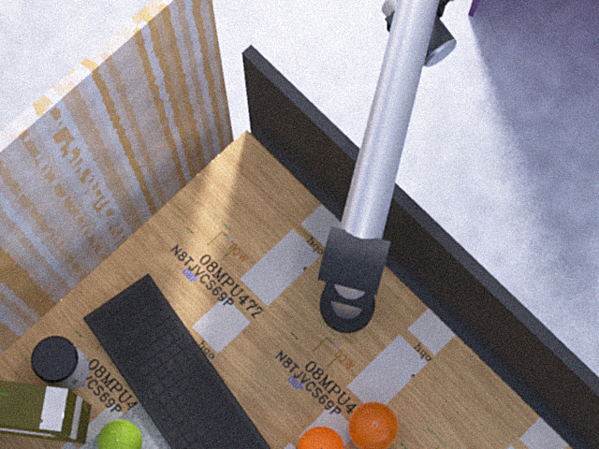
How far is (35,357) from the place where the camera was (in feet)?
6.320

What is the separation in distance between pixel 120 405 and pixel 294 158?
501 mm

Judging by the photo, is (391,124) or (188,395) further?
(188,395)

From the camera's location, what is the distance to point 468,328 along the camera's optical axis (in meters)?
2.028

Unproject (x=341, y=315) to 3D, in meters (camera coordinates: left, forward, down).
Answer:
(-0.067, 2.009, 0.148)

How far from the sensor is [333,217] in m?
2.098

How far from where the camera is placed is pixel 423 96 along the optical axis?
2980 millimetres

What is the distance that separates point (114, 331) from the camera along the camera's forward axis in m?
2.029

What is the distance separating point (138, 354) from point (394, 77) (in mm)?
706

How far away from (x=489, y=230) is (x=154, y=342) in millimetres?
1116

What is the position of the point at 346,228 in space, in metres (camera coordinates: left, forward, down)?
(-0.058, 1.523, 0.005)

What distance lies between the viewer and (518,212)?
2907 millimetres

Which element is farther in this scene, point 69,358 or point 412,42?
point 69,358

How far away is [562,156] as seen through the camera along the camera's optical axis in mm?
2942

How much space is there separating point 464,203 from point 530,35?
460 mm

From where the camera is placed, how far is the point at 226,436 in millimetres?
1989

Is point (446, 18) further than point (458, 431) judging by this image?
Yes
